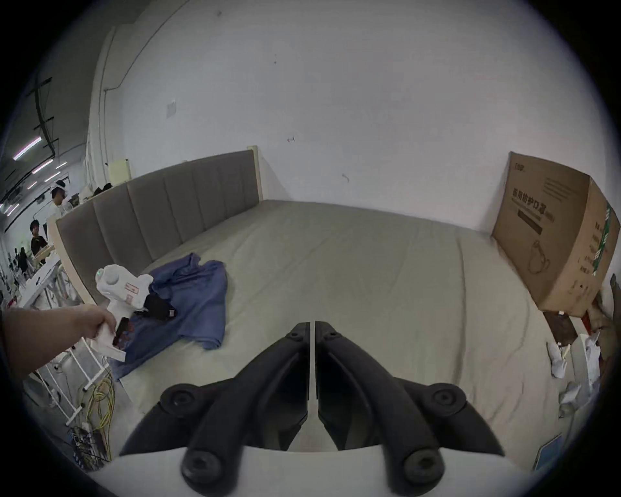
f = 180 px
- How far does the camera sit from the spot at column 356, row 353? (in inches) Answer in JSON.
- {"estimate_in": 2.9}
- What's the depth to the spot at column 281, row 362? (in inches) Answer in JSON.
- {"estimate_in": 2.7}
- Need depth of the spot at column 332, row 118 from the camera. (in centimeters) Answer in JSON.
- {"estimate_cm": 81.9}
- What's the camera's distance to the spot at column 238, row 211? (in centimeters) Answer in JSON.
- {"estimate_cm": 103.8}
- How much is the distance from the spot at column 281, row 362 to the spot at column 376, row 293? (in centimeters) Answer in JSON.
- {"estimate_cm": 41.2}
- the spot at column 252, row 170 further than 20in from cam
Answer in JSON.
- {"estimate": true}
